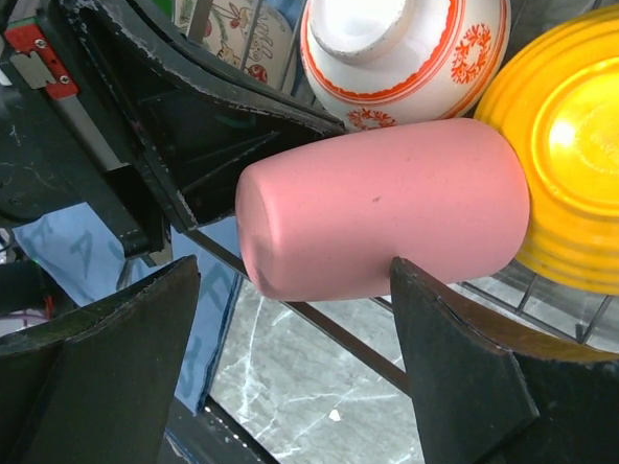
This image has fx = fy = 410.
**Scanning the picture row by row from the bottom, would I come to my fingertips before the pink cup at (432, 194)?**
Yes.

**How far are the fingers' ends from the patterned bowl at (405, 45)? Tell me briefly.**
Close to 11.3 centimeters.

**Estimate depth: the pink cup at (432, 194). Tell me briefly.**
About 15.1 centimeters.

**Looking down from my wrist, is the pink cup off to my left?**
no

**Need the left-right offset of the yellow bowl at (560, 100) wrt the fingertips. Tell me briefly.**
It comes to 10.1 centimeters to the right.

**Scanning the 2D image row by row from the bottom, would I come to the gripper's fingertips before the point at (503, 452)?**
No.

